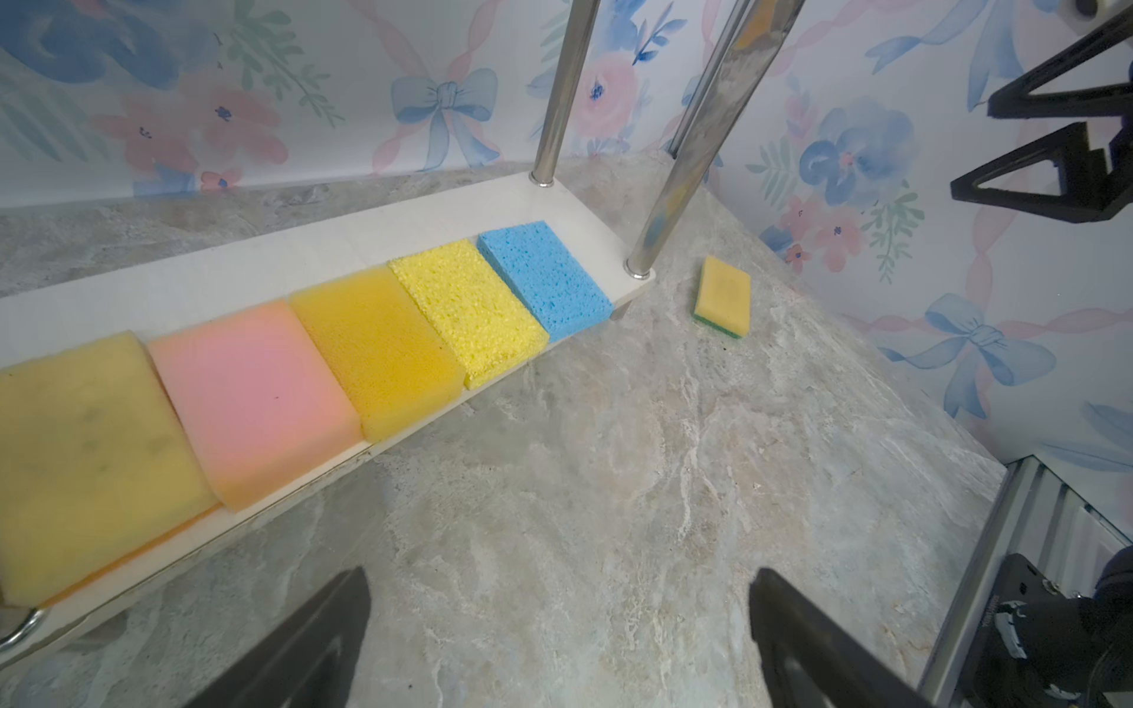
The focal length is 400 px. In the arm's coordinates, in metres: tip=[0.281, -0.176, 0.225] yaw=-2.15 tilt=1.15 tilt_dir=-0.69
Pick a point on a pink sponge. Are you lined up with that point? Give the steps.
Pink sponge: at (265, 411)
Where the gripper would land if lowered vertically: (471, 664)
Error right in the image ≈ -0.132 m
Error up in the image ≈ 0.098 m
Image right, in the arm's axes = (cos(yaw), sin(yaw)) = (cos(-2.15), sin(-2.15)) = (-0.547, -0.837)
Image up, in the arm's axes = (-sin(yaw), cos(yaw)) = (0.837, -0.547)
Move = error right × image right + error up × image up = -0.132 × (-0.547, -0.837) + 0.098 × (0.837, -0.547) = (0.154, 0.057) m
Target = tip + move = (0.281, -0.176) + (0.154, 0.057) = (0.435, -0.119) m
Length of the move = √(0.154² + 0.057²) = 0.164 m
Lined up (within 0.02 m)? 0.164 ≥ 0.02, so no
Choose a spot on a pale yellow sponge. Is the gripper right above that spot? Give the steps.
Pale yellow sponge: at (493, 335)
Where the gripper would land if lowered vertically: (471, 664)
Error right in the image ≈ -0.015 m (measured parallel to the ground, though from here the point appears right of the landing spot)
Error up in the image ≈ 0.187 m
Image right, in the arm's axes = (cos(yaw), sin(yaw)) = (cos(-2.15), sin(-2.15)) = (-0.547, -0.837)
Image up, in the arm's axes = (-sin(yaw), cos(yaw)) = (0.837, -0.547)
Move = error right × image right + error up × image up = -0.015 × (-0.547, -0.837) + 0.187 × (0.837, -0.547) = (0.165, -0.090) m
Target = tip + move = (0.281, -0.176) + (0.165, -0.090) = (0.446, -0.266) m
Length of the move = √(0.165² + (-0.090)²) = 0.188 m
Lined up (within 0.02 m)? 0.188 ≥ 0.02, so no
